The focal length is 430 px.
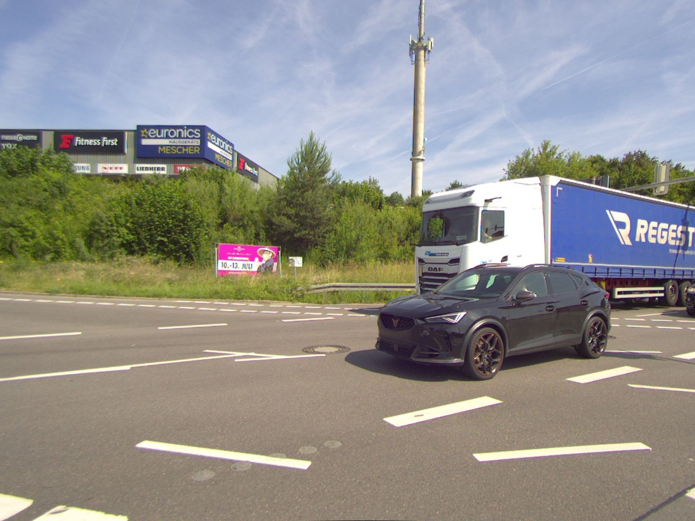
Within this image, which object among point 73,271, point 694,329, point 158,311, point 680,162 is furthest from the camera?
point 680,162

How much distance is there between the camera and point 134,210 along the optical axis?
897 inches

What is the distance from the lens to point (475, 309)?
5.86m

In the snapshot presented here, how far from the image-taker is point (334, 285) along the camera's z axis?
57.0ft

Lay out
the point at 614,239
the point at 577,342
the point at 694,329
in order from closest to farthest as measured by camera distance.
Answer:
the point at 577,342 < the point at 694,329 < the point at 614,239

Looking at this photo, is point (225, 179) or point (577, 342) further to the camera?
point (225, 179)

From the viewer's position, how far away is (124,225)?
22785 mm

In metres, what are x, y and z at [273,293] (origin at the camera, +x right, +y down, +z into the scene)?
(-2.80, 1.21, 16.40)

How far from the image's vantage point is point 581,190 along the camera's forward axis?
43.0ft

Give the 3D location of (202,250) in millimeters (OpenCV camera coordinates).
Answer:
(-7984, -508, 24006)

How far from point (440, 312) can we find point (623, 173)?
6072cm

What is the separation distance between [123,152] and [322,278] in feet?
110

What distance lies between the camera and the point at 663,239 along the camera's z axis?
52.2ft

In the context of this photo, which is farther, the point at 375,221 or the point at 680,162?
the point at 680,162

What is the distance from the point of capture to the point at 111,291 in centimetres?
1616

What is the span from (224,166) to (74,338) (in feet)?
83.3

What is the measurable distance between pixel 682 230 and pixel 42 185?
31376 mm

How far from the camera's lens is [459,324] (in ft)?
19.1

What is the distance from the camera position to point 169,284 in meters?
17.0

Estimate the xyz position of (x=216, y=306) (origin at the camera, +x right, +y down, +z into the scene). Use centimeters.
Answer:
(-413, 140, 1377)

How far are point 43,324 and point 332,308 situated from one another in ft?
24.0

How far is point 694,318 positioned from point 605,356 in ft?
24.2

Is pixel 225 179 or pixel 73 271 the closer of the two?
pixel 73 271
